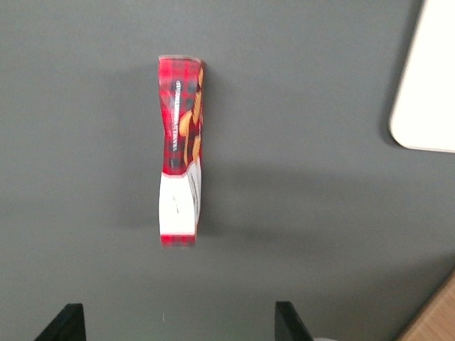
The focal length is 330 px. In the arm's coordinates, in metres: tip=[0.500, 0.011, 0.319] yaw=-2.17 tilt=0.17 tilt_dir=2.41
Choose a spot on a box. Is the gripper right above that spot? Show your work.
Box: pixel (182, 154)
Spot straight below the gripper: (194, 173)
Error right in the picture ≈ -0.011 m
Error up in the picture ≈ 0.031 m
Picture right, in the arm's axes = (cos(yaw), sin(yaw)) = (cos(-2.17), sin(-2.17)) = (-0.564, -0.826)
Picture up, in the arm's axes = (-sin(yaw), cos(yaw)) = (0.826, -0.564)
Move = error right × picture right + error up × picture up = -0.011 × (-0.564, -0.826) + 0.031 × (0.826, -0.564) = (0.032, -0.008) m
New position = tip + move = (0.500, 0.011) + (0.032, -0.008) = (0.532, 0.003) m
Distance to move = √(0.032² + (-0.008)²) = 0.033 m
Lined up (within 0.02 m)? 0.033 ≥ 0.02, so no
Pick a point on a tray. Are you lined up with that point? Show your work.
Tray: pixel (435, 86)
Spot straight below the gripper: (194, 173)
Error right in the picture ≈ 0.310 m
Error up in the picture ≈ 0.101 m
Picture right, in the arm's axes = (cos(yaw), sin(yaw)) = (cos(-2.17), sin(-2.17)) = (-0.564, -0.826)
Picture up, in the arm's axes = (-sin(yaw), cos(yaw)) = (0.826, -0.564)
Move = error right × picture right + error up × picture up = 0.310 × (-0.564, -0.826) + 0.101 × (0.826, -0.564) = (-0.091, -0.313) m
New position = tip + move = (0.500, 0.011) + (-0.091, -0.313) = (0.409, -0.302) m
Distance to move = √((-0.091)² + (-0.313)²) = 0.326 m
Lined up (within 0.02 m)? 0.326 ≥ 0.02, so no
